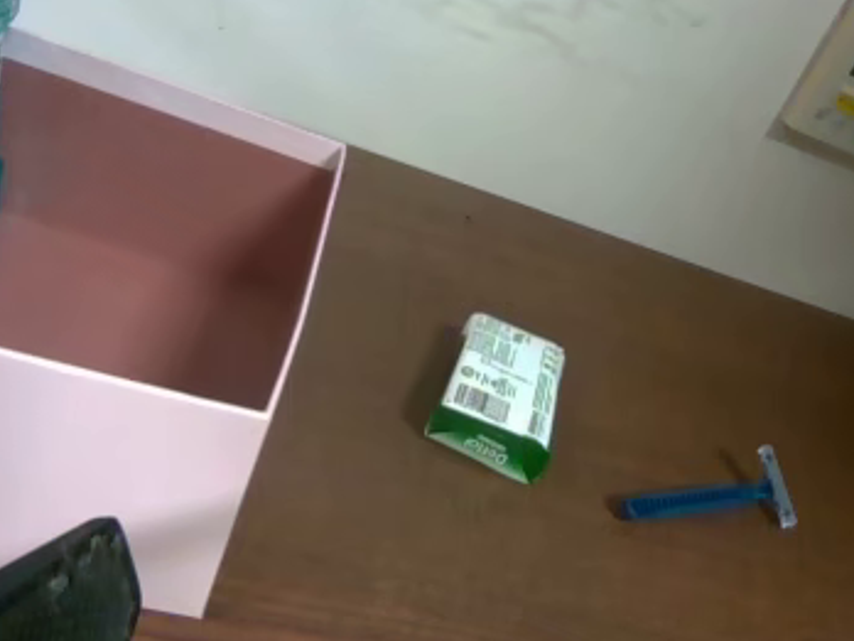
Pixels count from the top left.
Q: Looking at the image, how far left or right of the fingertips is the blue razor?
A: From here, 77 millimetres right.
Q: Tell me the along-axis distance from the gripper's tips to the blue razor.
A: About 239 millimetres along the axis.
